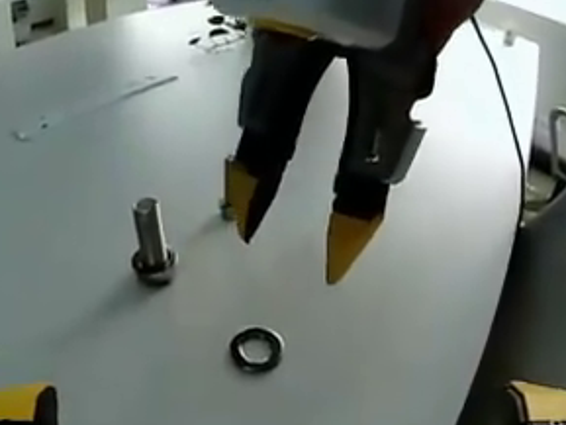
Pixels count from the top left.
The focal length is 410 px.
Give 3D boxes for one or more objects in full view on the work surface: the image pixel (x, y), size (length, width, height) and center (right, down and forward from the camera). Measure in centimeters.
metal bolt: [153, 261]; [3.1, 1.8, 6.7]; [-9.7, 2.5, 29.2] cm

